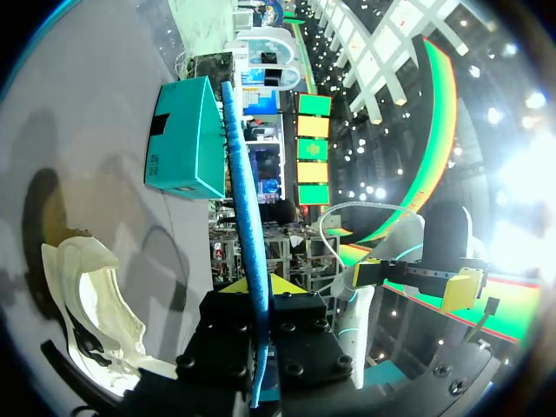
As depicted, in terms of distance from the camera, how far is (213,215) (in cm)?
389.2

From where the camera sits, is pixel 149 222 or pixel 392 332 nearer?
pixel 149 222

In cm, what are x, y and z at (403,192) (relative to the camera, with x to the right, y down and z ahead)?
(349.9, -41.8, 399.1)

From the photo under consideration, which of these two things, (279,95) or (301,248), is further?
(279,95)

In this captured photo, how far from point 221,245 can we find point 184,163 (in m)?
2.441

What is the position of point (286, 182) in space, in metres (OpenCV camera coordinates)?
(0.475, -0.885, 6.200)

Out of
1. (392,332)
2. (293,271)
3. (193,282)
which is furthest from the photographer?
(392,332)

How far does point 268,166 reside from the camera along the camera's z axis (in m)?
6.032

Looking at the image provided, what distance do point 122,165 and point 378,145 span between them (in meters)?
6.147

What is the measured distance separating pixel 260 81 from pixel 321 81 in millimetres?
3065

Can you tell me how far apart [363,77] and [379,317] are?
7927 millimetres

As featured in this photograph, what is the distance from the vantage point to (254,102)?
568.3 cm

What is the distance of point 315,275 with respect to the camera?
2.420 metres

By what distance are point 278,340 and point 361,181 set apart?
21.192 ft

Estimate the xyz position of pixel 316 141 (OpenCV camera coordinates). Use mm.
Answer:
(1642, -2475, 6367)

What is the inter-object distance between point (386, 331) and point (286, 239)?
4.962 meters

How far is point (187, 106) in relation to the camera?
1.222ft

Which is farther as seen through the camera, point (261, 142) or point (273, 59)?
point (261, 142)

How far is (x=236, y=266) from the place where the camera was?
2.530 metres

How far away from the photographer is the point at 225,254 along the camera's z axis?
2.589 metres

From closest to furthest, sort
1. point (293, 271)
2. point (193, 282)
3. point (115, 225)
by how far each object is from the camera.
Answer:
point (115, 225) → point (193, 282) → point (293, 271)

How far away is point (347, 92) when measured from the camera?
5.723 m

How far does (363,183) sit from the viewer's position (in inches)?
220.69
